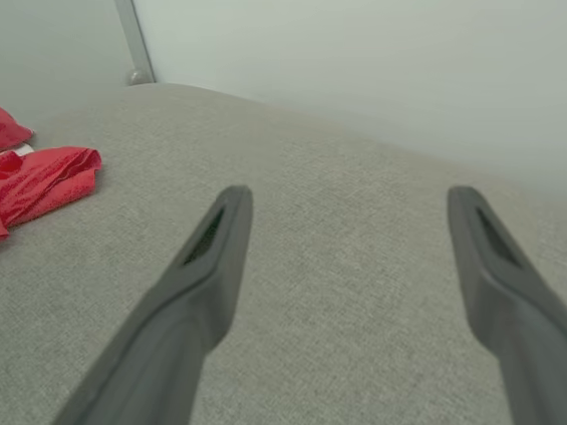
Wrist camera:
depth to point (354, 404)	23.2 centimetres
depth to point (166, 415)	7.0 centimetres
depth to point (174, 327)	7.8 centimetres
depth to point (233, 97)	58.8 centimetres
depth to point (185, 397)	7.5 centimetres
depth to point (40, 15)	81.3 centimetres
